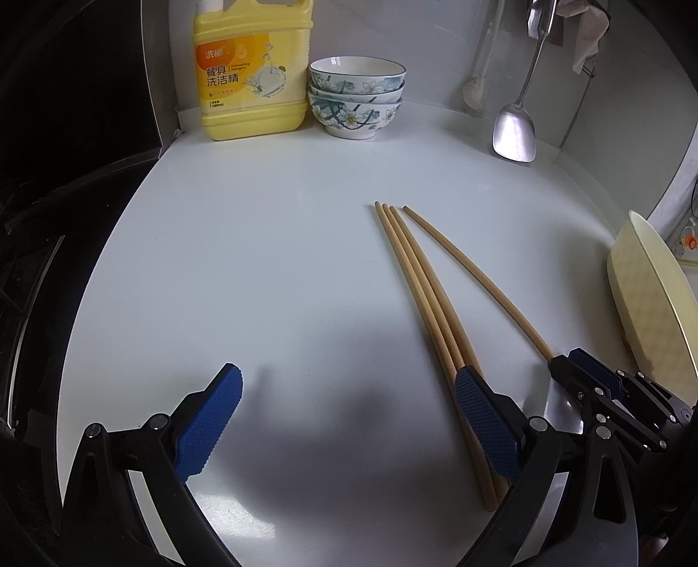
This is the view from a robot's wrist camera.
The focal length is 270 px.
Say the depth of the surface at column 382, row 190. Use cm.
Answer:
23.9
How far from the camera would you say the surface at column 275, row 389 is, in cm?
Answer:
13.1
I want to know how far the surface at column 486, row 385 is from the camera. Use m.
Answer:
0.090
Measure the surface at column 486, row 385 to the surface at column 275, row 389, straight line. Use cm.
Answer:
10.2
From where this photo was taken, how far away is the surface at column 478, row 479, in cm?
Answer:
10.8
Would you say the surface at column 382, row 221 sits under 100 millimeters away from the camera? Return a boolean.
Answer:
False
